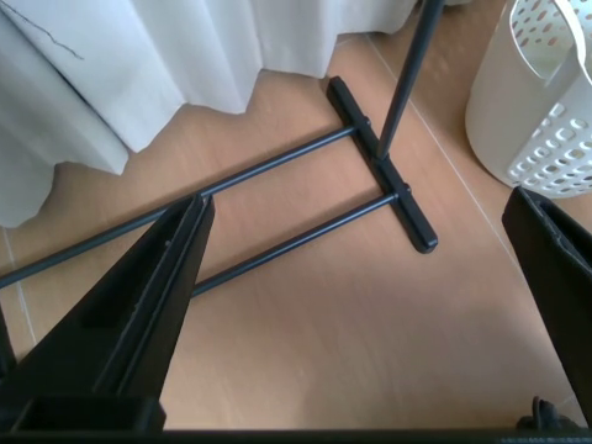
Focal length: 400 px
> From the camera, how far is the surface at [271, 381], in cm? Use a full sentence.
The z-distance from the camera to the surface at [271, 381] is 69.0 cm.
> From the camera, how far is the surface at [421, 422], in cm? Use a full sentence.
The z-distance from the camera to the surface at [421, 422] is 65.3 cm.
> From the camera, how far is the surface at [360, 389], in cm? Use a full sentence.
The z-distance from the camera to the surface at [360, 389] is 67.9 cm.
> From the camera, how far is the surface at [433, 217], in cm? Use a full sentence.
The z-distance from the camera to the surface at [433, 217] is 76.9 cm.
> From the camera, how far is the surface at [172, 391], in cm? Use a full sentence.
The z-distance from the camera to the surface at [172, 391] is 69.3 cm.
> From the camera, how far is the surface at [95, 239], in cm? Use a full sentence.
The z-distance from the camera to the surface at [95, 239] is 75.6 cm.
